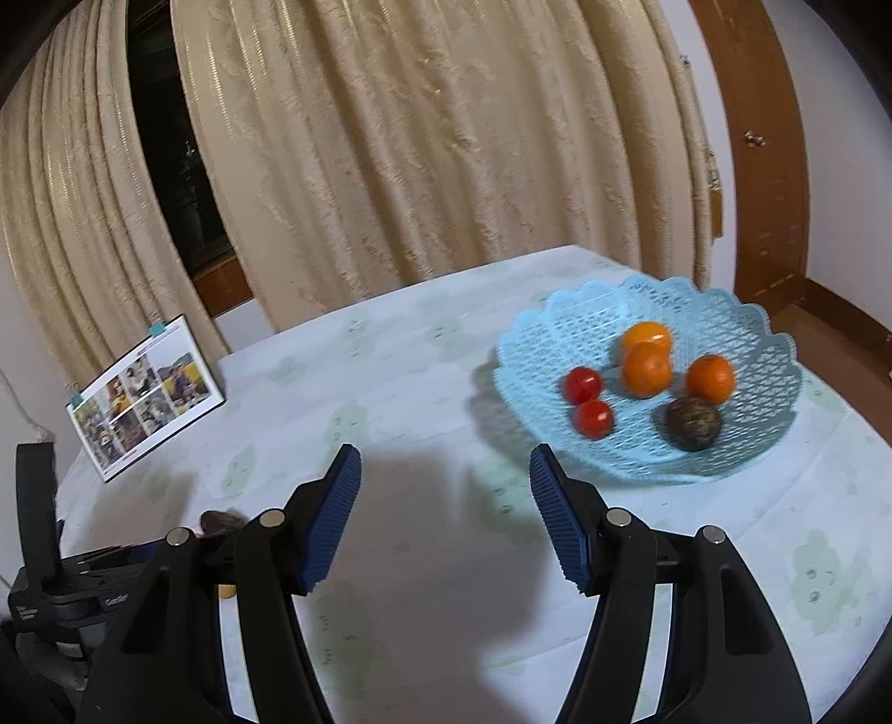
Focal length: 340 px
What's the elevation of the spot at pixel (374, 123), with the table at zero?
11.6 inches
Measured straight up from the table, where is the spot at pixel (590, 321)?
1.1 inches
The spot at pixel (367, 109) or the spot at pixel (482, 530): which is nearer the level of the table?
The spot at pixel (482, 530)
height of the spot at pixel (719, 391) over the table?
0.9 inches
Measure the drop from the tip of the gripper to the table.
3.1 inches
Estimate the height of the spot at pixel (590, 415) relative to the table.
0.8 inches
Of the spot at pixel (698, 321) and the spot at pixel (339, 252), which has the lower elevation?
The spot at pixel (698, 321)
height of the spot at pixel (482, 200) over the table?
3.6 inches
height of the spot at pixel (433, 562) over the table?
0.0 inches
